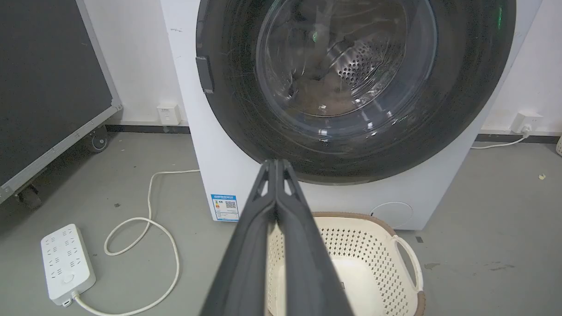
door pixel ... (355, 74)
